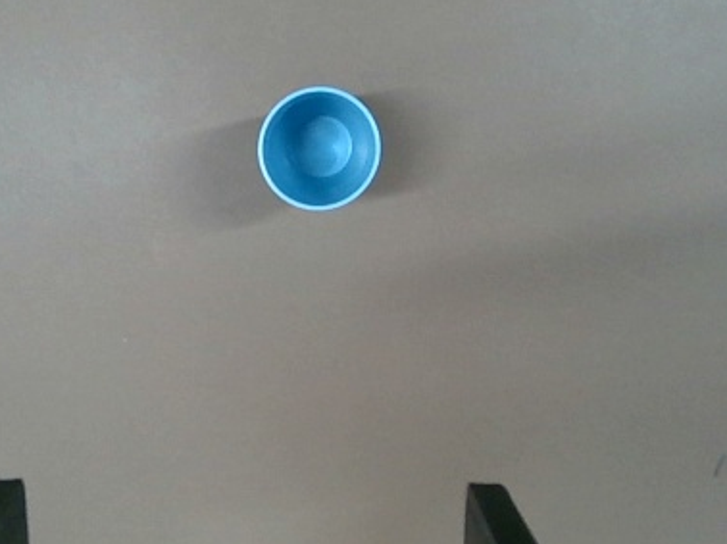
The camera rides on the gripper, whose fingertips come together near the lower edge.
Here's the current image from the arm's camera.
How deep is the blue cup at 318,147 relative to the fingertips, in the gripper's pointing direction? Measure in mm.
403 mm or so.

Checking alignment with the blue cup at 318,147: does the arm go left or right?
The blue cup at 318,147? right.

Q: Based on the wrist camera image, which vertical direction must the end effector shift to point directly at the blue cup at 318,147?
Move up in the image.

